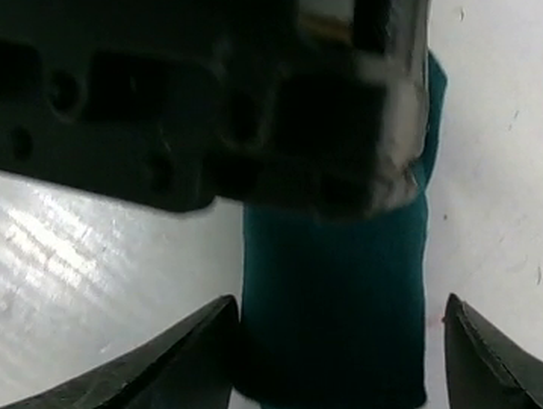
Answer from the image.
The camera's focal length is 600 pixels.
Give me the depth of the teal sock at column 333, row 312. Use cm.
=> around 12.2 cm
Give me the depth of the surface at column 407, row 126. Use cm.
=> around 5.7 cm
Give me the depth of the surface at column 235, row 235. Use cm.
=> around 16.4 cm
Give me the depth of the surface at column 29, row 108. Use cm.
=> around 7.1 cm
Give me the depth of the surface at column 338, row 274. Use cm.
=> around 12.1 cm
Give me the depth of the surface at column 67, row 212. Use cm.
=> around 16.4 cm
